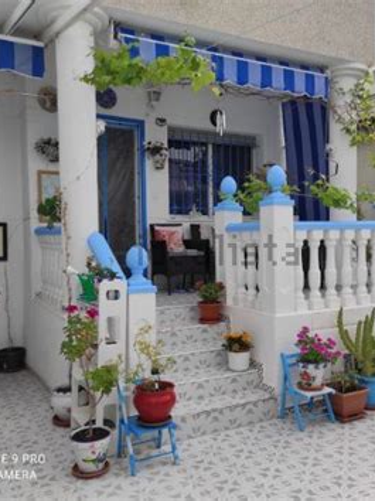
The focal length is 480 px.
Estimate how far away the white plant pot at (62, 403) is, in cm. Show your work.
Edge pixels: (63, 386), (63, 420)
Actual size ≈ 31.4 cm
Size in the image = 420 - 386 = 34 px
Distance from the camera = focal length · actual size / size in the image = 480 · 31.4 / 34 = 443.3 cm
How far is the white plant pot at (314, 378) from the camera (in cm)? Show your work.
Edge pixels: (298, 376), (326, 376)
Actual size ≈ 25.8 cm
Size in the image = 326 - 298 = 28 px
Distance from the camera = focal length · actual size / size in the image = 480 · 25.8 / 28 = 442.3 cm
